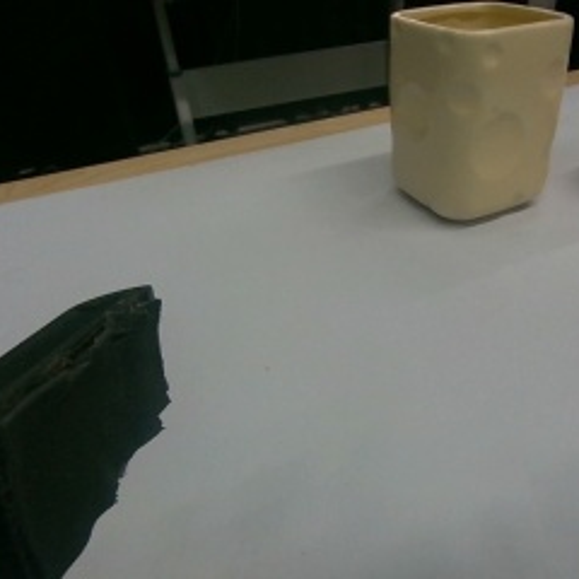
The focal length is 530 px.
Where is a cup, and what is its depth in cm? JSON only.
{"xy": [476, 51], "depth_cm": 26.1}
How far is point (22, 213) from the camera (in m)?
0.357
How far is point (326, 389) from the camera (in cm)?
22.0
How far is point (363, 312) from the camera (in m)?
0.261
